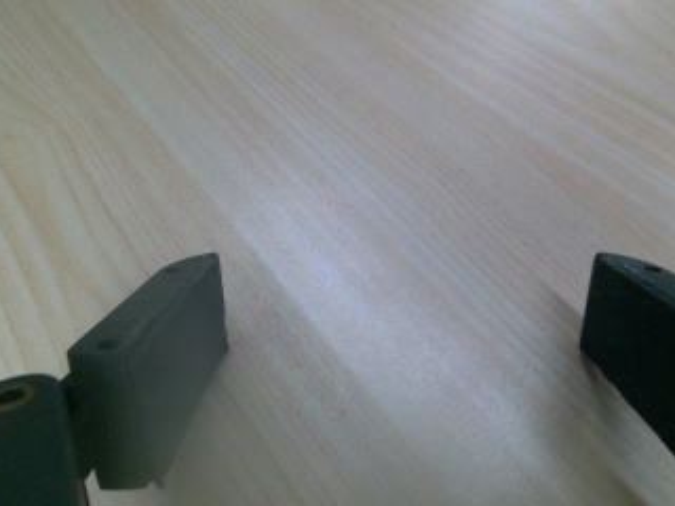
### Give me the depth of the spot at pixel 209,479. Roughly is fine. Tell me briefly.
9 cm from the camera.

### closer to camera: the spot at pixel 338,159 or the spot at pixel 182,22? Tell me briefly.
Going with the spot at pixel 338,159.

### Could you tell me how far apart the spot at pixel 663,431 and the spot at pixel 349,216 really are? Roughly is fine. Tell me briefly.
Approximately 8 cm.

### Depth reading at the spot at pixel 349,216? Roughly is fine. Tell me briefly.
About 12 cm from the camera.

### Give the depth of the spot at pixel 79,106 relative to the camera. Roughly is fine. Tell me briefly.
It's roughly 14 cm from the lens.

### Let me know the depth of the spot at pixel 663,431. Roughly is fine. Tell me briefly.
7 cm from the camera.

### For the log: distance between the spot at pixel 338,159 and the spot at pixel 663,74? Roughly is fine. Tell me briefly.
It comes to 11 cm.

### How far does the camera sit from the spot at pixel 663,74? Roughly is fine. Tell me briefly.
Estimated at 14 cm.

